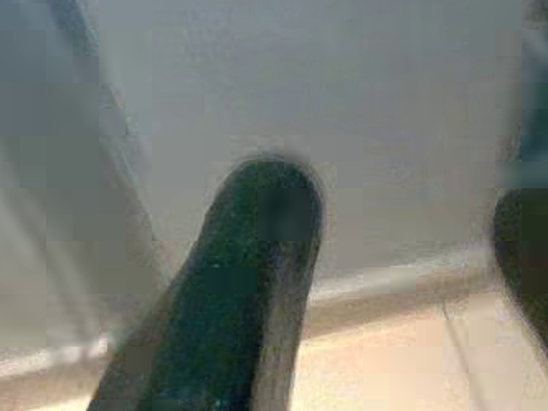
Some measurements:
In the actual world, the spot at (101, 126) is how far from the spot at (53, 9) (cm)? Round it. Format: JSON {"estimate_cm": 11}
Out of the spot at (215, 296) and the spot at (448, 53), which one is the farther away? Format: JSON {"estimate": "spot at (448, 53)"}
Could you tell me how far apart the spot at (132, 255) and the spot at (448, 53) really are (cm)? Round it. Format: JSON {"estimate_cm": 36}
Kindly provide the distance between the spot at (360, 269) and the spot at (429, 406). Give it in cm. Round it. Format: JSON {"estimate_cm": 17}
